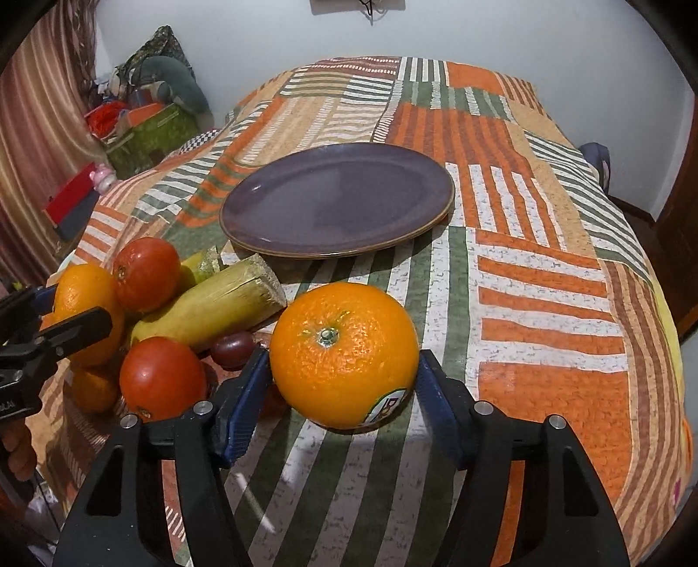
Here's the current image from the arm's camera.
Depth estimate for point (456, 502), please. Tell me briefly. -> That's 2.9 in.
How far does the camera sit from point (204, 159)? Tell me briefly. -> Maybe 14.3 in.
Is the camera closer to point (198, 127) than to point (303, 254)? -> no
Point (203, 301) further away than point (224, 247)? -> no
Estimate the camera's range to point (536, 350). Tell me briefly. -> The depth is 4.4 in.
